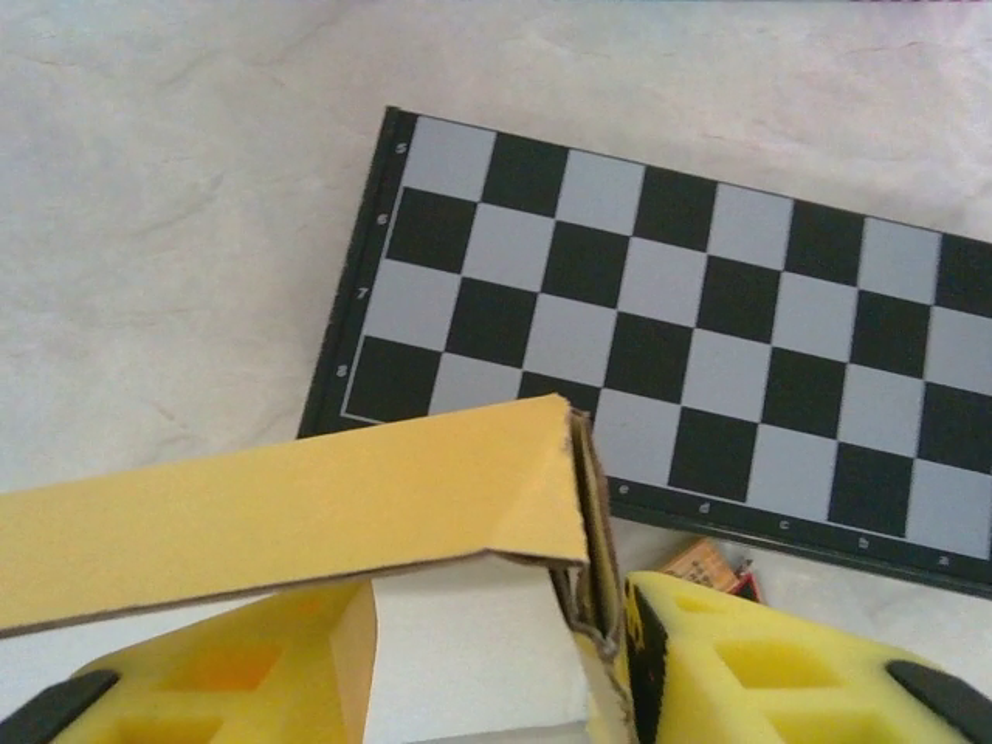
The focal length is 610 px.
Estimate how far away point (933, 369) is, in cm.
30.3
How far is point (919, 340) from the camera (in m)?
0.305
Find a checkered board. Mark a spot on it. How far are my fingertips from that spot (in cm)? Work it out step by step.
Where the fingertips would meet: pixel (498, 603), depth ≈ 9.3 cm
Checkered board: pixel (777, 357), depth ≈ 30.2 cm
Forward = object depth - fingertip depth = 30.2 - 9.3 = 20.9 cm
Right of the fingertips ≈ 14.2 cm
Down from the fingertips ≈ -4.4 cm
Distance = √(forward² + right² + down²) = √(20.9² + 14.2² + (-4.4)²) = 25.6 cm
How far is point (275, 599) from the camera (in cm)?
8.1
